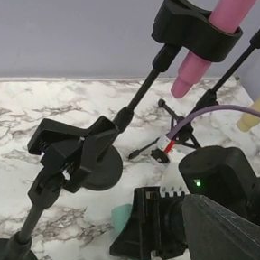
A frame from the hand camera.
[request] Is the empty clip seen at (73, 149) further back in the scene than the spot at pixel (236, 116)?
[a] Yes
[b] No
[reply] [b]
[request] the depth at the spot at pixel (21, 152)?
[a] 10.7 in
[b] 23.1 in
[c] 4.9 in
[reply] [b]
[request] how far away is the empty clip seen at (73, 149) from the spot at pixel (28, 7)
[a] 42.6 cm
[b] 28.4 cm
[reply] [a]
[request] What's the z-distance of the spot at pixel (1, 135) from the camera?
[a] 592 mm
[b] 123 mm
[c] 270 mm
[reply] [a]
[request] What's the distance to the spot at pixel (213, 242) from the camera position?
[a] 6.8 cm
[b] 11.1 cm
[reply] [b]
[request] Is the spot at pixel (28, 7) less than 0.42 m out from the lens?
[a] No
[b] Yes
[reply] [a]
